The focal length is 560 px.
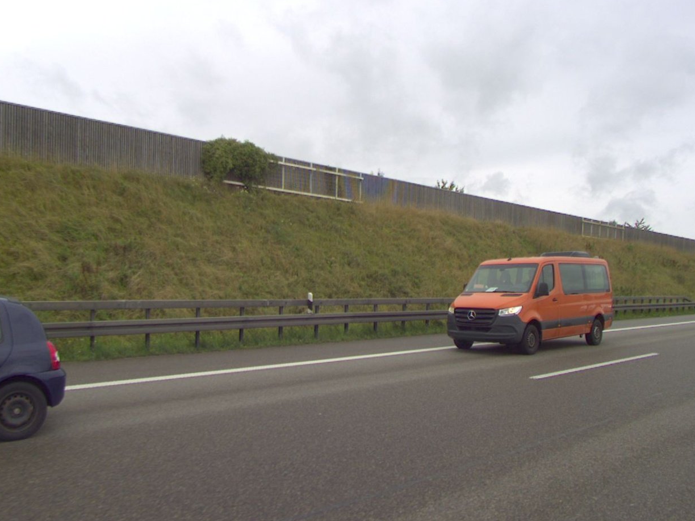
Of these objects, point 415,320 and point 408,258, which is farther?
point 408,258

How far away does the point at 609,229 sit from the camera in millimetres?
62342

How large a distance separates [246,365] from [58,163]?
52.0 ft

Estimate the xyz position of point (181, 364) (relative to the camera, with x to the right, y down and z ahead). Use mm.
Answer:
(-3228, 1930, 10637)

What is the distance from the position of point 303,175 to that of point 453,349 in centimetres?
2014

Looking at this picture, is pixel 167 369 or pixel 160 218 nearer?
pixel 167 369

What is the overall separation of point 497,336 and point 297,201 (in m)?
18.1

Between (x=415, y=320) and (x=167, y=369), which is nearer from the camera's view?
(x=167, y=369)

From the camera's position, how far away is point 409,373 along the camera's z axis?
9.86 metres

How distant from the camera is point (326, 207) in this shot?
30.8 m

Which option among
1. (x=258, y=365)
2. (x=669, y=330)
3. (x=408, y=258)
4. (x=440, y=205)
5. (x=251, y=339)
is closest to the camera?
(x=258, y=365)

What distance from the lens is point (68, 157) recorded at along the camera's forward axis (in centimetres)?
2297

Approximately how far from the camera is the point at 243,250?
74.2 feet

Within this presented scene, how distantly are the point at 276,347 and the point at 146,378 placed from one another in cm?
527

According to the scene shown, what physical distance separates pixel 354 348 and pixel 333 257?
1177cm

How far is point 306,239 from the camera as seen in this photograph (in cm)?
2645

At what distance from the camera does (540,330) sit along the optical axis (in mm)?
13675

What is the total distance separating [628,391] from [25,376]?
785cm

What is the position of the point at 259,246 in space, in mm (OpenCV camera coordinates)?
(-3741, -555, 23497)

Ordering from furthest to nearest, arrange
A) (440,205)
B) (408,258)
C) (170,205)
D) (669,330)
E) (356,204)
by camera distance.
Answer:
(440,205)
(356,204)
(408,258)
(170,205)
(669,330)

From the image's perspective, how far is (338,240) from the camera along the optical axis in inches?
1103

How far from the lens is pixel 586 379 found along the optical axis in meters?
9.71

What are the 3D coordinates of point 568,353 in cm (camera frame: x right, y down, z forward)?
(503, 207, 1341)
